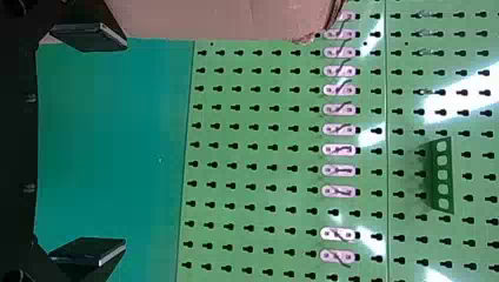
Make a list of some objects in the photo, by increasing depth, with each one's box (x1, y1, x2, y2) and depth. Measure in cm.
green metal holder: [423, 136, 454, 214], 65.8 cm
green perforated board: [178, 0, 499, 282], 71.4 cm

